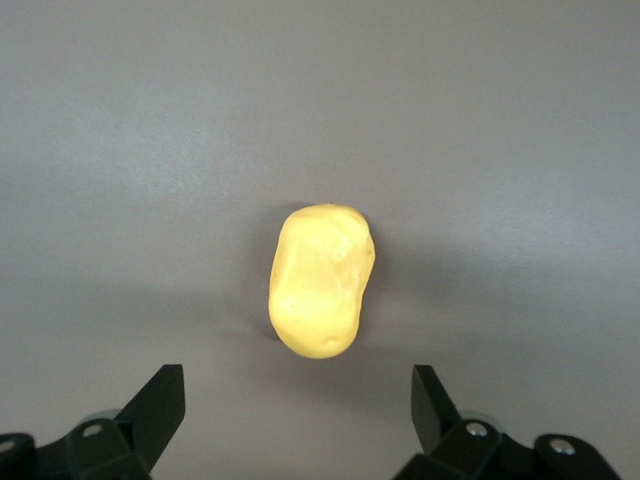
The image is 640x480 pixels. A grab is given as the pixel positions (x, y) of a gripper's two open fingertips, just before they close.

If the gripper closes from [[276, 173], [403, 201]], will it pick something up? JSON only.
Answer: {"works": false, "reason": "slips"}

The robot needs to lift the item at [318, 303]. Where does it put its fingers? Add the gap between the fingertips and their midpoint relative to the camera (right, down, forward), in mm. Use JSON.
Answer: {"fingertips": [[255, 262], [381, 291]], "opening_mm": 76, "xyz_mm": [-2, 20, 229]}

